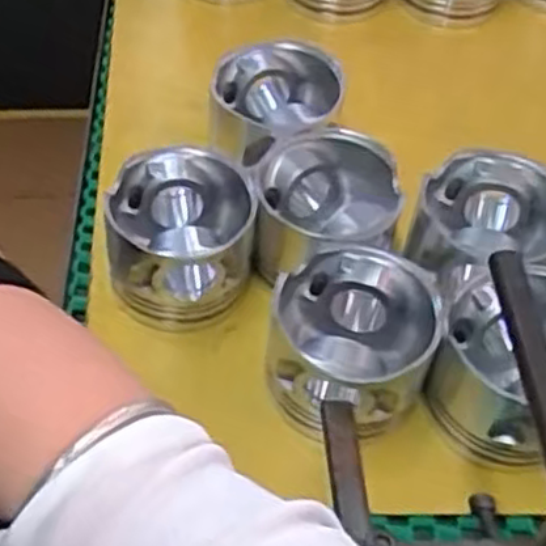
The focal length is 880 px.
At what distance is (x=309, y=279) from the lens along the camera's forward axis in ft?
1.675

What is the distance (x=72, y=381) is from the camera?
255 millimetres

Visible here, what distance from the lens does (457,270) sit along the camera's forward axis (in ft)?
1.717

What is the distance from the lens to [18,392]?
25.2 cm

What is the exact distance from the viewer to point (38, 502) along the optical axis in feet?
0.783

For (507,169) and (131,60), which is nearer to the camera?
(507,169)

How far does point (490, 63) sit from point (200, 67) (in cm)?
23.9

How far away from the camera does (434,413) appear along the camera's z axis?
1.679 feet

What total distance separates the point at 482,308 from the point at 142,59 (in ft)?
1.172

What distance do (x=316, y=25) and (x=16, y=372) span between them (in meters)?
0.551

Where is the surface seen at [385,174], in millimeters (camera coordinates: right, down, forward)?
(70, -62, 565)

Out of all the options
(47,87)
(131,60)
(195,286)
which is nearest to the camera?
(195,286)

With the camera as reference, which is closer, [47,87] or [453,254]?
[453,254]

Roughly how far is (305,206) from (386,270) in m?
0.088

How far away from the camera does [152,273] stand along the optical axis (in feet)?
1.651

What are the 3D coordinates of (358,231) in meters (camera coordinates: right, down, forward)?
(0.048, -0.025, 0.519)

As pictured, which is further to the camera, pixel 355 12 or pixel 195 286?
pixel 355 12

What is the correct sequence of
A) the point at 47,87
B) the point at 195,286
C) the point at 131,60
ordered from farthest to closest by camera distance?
the point at 47,87, the point at 131,60, the point at 195,286

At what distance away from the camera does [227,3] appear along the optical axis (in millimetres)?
743

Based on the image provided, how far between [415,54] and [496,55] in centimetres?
6.5

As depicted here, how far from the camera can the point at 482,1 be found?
722 millimetres

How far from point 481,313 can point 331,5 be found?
346 millimetres

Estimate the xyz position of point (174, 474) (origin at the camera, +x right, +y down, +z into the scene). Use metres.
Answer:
(-0.027, 0.056, 0.245)
